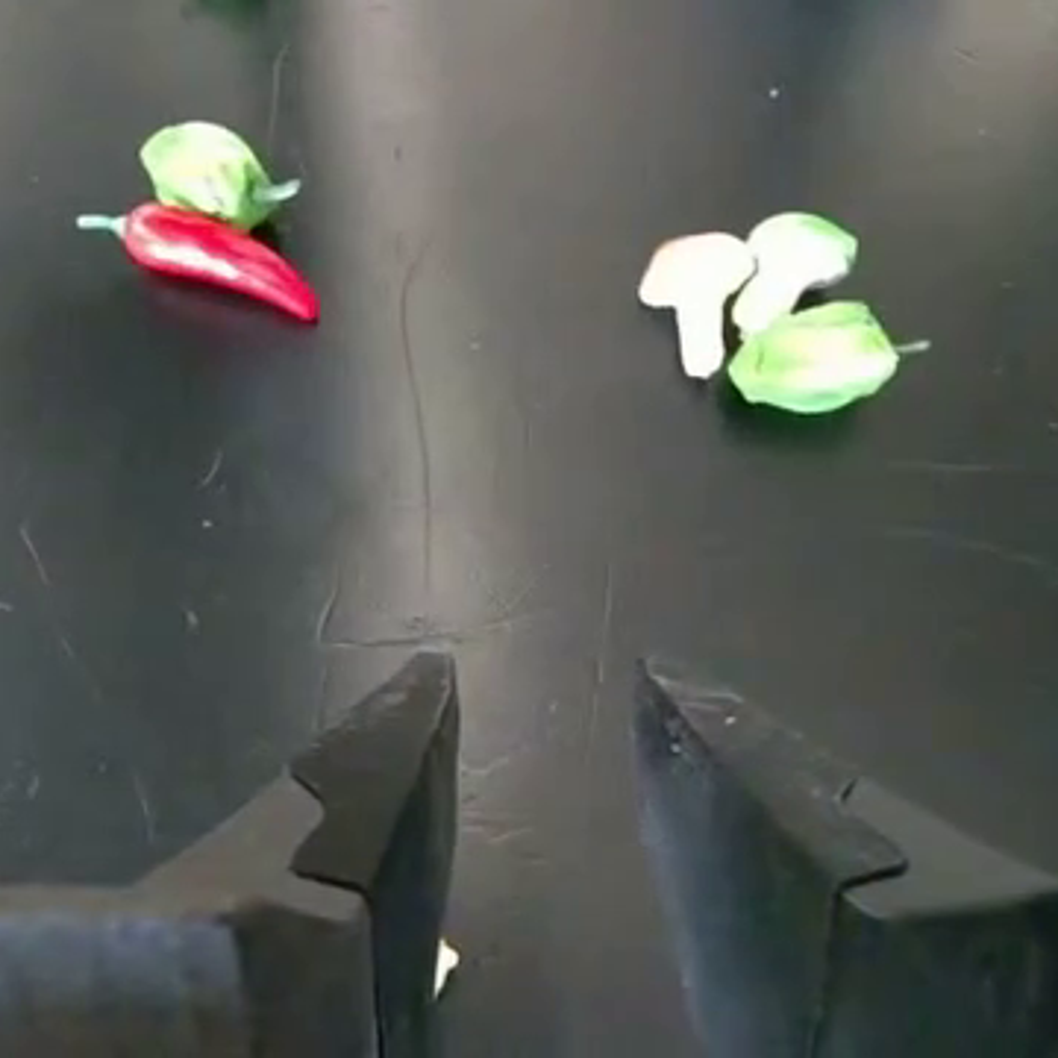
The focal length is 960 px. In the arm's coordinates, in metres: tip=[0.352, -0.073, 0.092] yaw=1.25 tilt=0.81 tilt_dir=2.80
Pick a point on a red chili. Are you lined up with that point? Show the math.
Red chili: at (218, 263)
Where the gripper would land if lowered vertically: (509, 834)
Offset right in the picture ~ -0.070 m
Offset up in the picture ~ 0.135 m
Picture right, in the arm's axes = (cos(yaw), sin(yaw)) = (cos(1.25), sin(1.25)) = (0.315, 0.949)
Picture up, in the arm's axes = (-sin(yaw), cos(yaw)) = (-0.949, 0.315)
Move = offset right * picture right + offset up * picture up = -0.070 * (0.315, 0.949) + 0.135 * (-0.949, 0.315) = (-0.150, -0.024) m
Target = tip + move = (0.352, -0.073) + (-0.150, -0.024) = (0.202, -0.097) m
Distance to move = sqrt((-0.150)**2 + (-0.024)**2) = 0.152 m
Lined up (within 0.02 m)? 0.152 >= 0.02, so no
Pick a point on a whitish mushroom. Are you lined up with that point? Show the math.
Whitish mushroom: at (700, 289)
Where the gripper would land if lowered vertically: (509, 834)
Offset right in the picture ~ 0.049 m
Offset up in the picture ~ 0.127 m
Picture right, in the arm's axes = (cos(yaw), sin(yaw)) = (cos(1.25), sin(1.25)) = (0.315, 0.949)
Picture up, in the arm's axes = (-sin(yaw), cos(yaw)) = (-0.949, 0.315)
Move = offset right * picture right + offset up * picture up = 0.049 * (0.315, 0.949) + 0.127 * (-0.949, 0.315) = (-0.105, 0.087) m
Target = tip + move = (0.352, -0.073) + (-0.105, 0.087) = (0.247, 0.014) m
Distance to move = sqrt((-0.105)**2 + 0.087**2) = 0.136 m
Lined up (within 0.02 m)? 0.136 >= 0.02, so no
